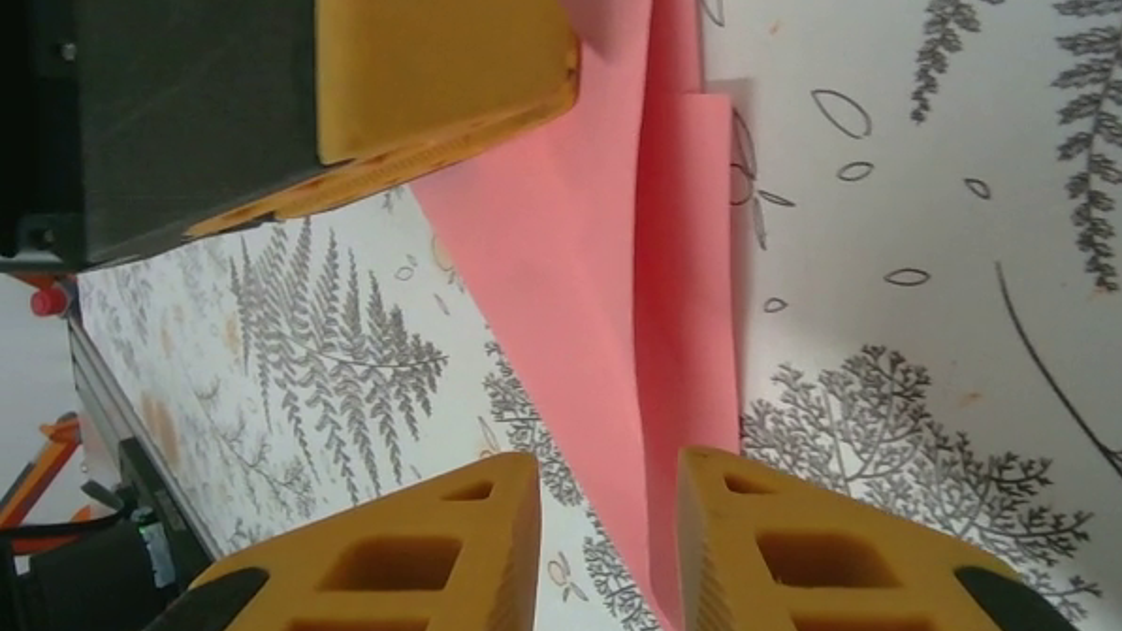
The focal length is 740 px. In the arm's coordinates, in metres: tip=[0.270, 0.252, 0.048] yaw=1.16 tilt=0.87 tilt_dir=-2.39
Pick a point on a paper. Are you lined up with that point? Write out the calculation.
Paper: at (584, 232)
Going straight down, the gripper lands at: (766, 411)
Offset right in the picture ≈ -0.040 m
Offset up in the picture ≈ 0.024 m
Picture right, in the arm's axes = (cos(yaw), sin(yaw)) = (cos(1.16), sin(1.16)) = (0.399, 0.917)
Picture up, in the arm's axes = (-sin(yaw), cos(yaw)) = (-0.917, 0.399)
Move = offset right × picture right + offset up × picture up = -0.040 × (0.399, 0.917) + 0.024 × (-0.917, 0.399) = (-0.038, -0.027) m
Goal = tip + move = (0.270, 0.252) + (-0.038, -0.027) = (0.232, 0.225) m
Distance to move = √((-0.038)² + (-0.027)²) = 0.047 m
Lined up (within 0.02 m)? 0.047 ≥ 0.02, so no
